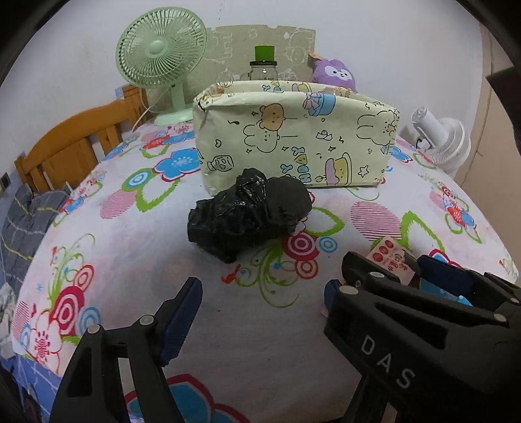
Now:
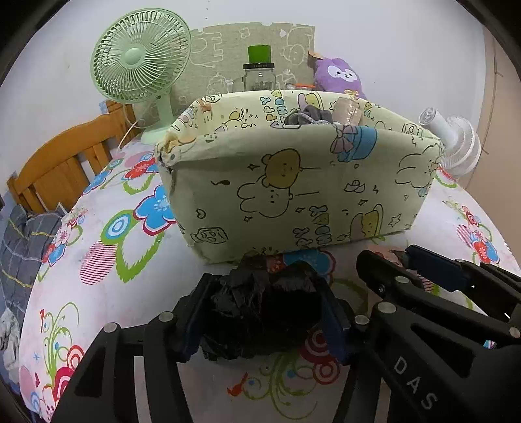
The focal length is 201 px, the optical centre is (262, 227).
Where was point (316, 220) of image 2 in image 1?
[297, 159]
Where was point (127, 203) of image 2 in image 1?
[146, 163]
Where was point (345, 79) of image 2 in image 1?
[340, 78]
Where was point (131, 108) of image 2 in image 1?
[145, 95]
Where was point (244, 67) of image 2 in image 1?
[250, 64]
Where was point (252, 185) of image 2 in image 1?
[253, 126]
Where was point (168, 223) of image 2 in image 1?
[184, 174]
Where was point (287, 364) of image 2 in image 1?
[273, 258]
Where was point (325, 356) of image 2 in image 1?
[305, 255]
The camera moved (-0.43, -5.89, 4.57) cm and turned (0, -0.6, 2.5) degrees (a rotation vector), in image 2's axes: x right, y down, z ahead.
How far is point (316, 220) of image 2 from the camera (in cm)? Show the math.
Match in image 1: (297, 159)
Lens distortion: small
With the camera's turn undone = (297, 159) rotated by (0, 0.6, -2.5) degrees = (296, 157)
Shift in y = 157 - 220 = -63 px
Pixels from centre = 157 - 227 = -70 px
Depth = (focal length × move down - pixels from centre × move ahead) / shift = (201 × (-5.89) - (-70) × 4.57) / (-63) = (-1183.89 - (-319.9)) / (-63) = -863.99 / (-63) = 13.7 cm
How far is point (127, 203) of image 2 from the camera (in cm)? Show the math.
Match in image 1: (146, 163)
Lens distortion: too large to triangulate
Depth ≈ 22.0 cm
